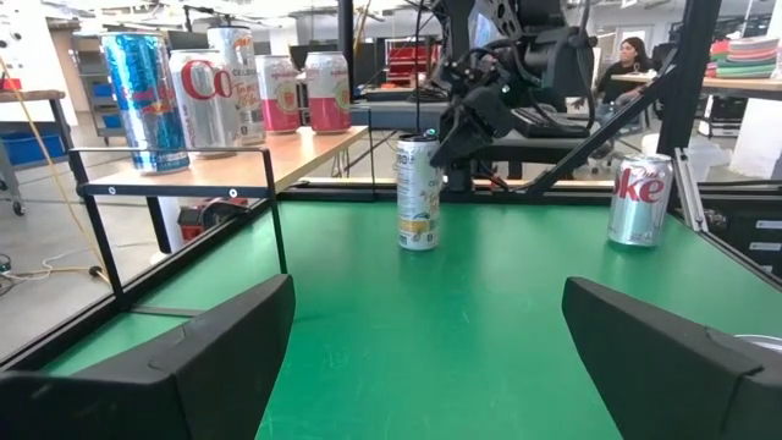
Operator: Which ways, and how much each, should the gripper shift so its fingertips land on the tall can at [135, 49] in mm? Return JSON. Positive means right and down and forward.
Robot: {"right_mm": -253, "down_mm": -84, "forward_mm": 300}
